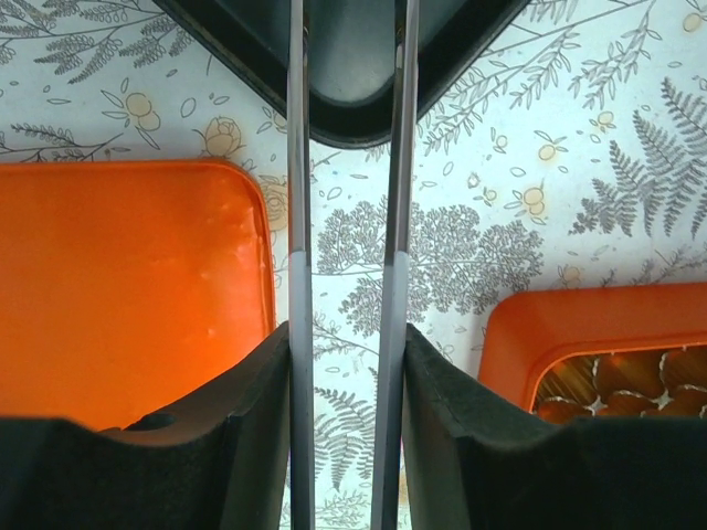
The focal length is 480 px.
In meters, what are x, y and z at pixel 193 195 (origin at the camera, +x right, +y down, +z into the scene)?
(-0.077, -0.033, 0.231)

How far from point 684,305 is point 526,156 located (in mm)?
134

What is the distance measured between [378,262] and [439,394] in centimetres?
17.8

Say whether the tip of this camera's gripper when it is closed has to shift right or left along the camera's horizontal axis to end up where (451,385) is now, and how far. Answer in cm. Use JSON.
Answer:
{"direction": "right", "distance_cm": 2.1}

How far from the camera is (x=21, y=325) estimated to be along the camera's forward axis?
0.249 metres

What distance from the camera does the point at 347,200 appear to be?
24.7 centimetres

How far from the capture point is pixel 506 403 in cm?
8.5

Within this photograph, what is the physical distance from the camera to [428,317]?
0.936ft

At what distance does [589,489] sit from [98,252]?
250 millimetres

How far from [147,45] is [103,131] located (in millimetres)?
44

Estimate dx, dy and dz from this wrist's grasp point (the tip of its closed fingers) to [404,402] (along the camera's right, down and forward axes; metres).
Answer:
(0.015, 0.015, -0.028)

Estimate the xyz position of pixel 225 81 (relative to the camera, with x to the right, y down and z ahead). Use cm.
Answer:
(-5.7, -8.3, 21.5)

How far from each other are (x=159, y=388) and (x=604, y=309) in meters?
0.262

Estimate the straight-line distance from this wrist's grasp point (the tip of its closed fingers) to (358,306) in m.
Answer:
0.127

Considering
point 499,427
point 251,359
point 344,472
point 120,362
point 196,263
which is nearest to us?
point 499,427

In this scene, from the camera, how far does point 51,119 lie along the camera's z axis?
0.694 ft

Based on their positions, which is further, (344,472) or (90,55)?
(344,472)

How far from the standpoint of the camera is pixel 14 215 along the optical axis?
0.738 ft

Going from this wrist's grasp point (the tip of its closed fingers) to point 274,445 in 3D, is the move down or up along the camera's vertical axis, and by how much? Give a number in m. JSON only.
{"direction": "down", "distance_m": 0.018}

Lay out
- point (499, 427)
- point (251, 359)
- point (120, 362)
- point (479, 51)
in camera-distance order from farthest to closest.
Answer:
point (120, 362), point (479, 51), point (251, 359), point (499, 427)

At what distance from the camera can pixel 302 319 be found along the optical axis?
4.66 inches

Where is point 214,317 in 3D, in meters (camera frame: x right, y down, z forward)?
(-0.076, 0.029, 0.261)

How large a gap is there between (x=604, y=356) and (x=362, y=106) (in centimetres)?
19.4

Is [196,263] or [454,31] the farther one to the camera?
[196,263]

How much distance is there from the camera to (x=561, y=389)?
271 millimetres

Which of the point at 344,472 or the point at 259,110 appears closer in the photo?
the point at 259,110

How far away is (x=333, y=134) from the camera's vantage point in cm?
20.9
